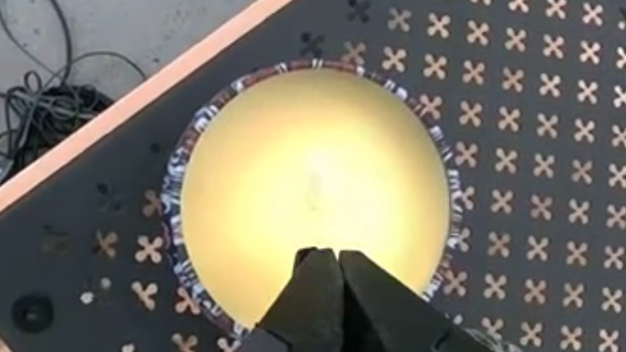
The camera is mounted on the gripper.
> Say the depth of the point at (x=408, y=12). Use centimetres. Use a full sentence.
From the viewpoint of this photo, the point at (x=408, y=12) is 16.6 cm away.
> Which is the more distant of the point at (x=512, y=81) and the point at (x=309, y=157)? Use a full sentence.
Of the point at (x=512, y=81) and the point at (x=309, y=157), the one with the larger depth is the point at (x=512, y=81).
> depth from camera for the point at (x=333, y=48)
Use centimetres. Use a full sentence.
The range from the camera to the point at (x=333, y=48) is 16.0 cm.
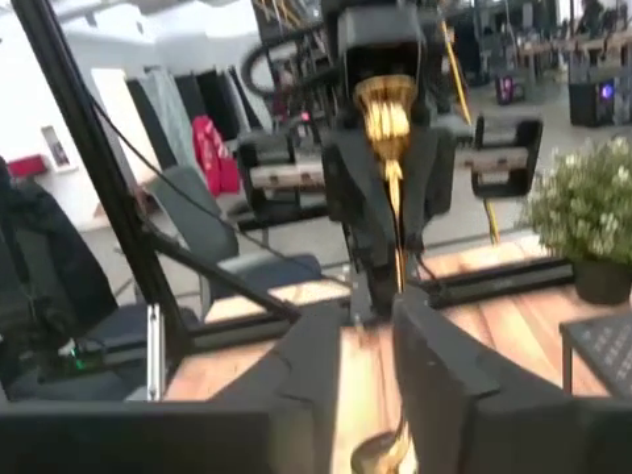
> Say the depth of the point at (x=615, y=79). Use centimetres. Use a full sentence.
From the viewpoint of this photo, the point at (x=615, y=79) is 416.8 cm away.
> Which is the more distant of the point at (x=71, y=292) and the point at (x=382, y=86)? Use a full sentence.
Of the point at (x=71, y=292) and the point at (x=382, y=86), the one with the larger depth is the point at (x=71, y=292).
> depth from camera for the point at (x=424, y=311)
Use centimetres. Use a full sentence.
The range from the camera to the point at (x=424, y=311) is 9.2 cm.
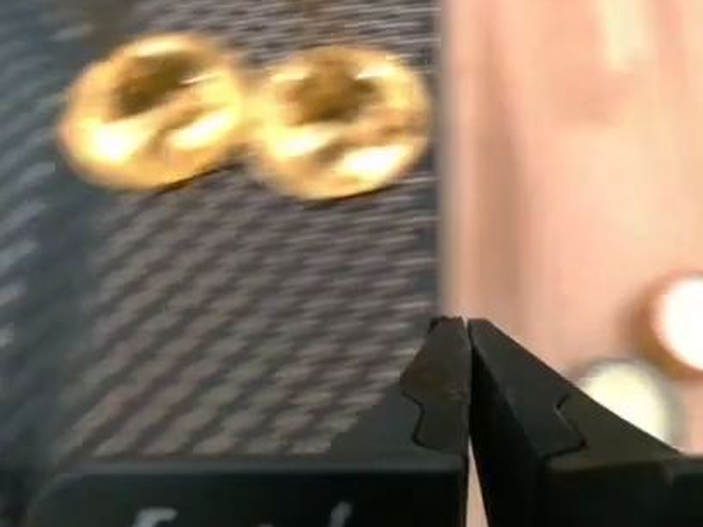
> Say the depth of the point at (x=459, y=254). Use centimetres. Use a full sentence.
From the viewpoint of this photo, the point at (x=459, y=254) is 34.0 cm away.
> Which is the more distant of the point at (x=483, y=314) and the point at (x=80, y=159)? Use a full sentence.
Of the point at (x=483, y=314) and the point at (x=80, y=159), the one with the larger depth is the point at (x=483, y=314).
> depth from camera for the point at (x=574, y=316)
Use centimetres. Use a full sentence.
The range from the camera to the point at (x=574, y=316) is 32.2 cm.
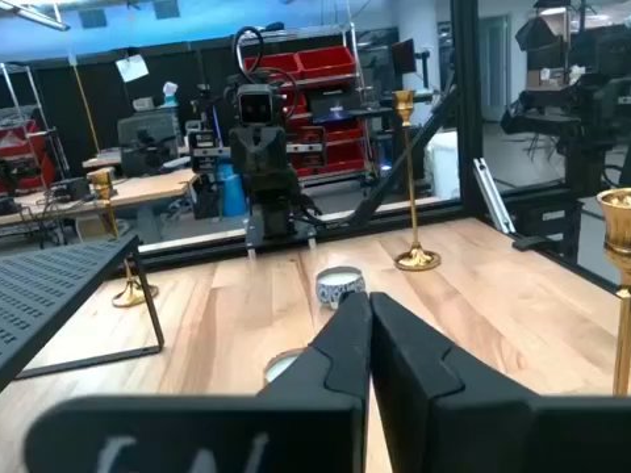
> Say the depth of the point at (x=109, y=354). Use centimetres. Use a full sentence.
From the viewpoint of this photo, the point at (x=109, y=354) is 50.4 cm away.
> Which is the more distant of the point at (x=19, y=259) and the point at (x=349, y=170)? Use a full sentence.
Of the point at (x=19, y=259) and the point at (x=349, y=170), the one with the larger depth is the point at (x=349, y=170).
> depth from camera for the point at (x=47, y=91)
Use centimetres. Use a full sentence.
The range from the camera to the point at (x=47, y=91) is 471.0 cm.
